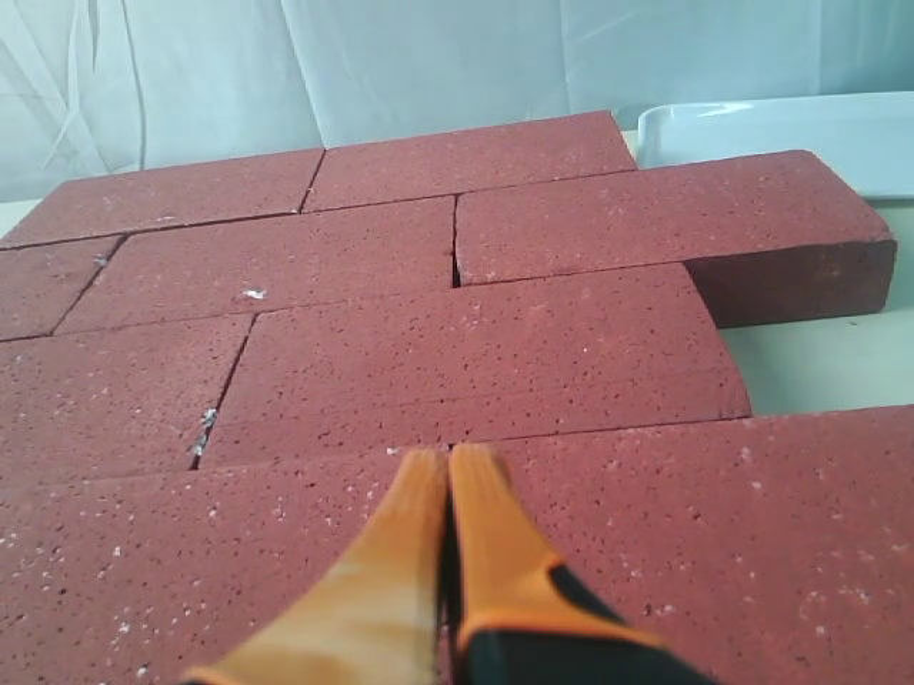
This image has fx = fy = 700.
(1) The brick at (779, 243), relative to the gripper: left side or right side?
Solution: right
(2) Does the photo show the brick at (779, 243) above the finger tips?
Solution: yes
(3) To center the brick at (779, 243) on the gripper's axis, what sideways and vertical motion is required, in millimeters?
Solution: right 179 / down 26
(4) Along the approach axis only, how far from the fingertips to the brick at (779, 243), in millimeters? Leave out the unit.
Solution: 268
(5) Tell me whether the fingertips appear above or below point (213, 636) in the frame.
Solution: above
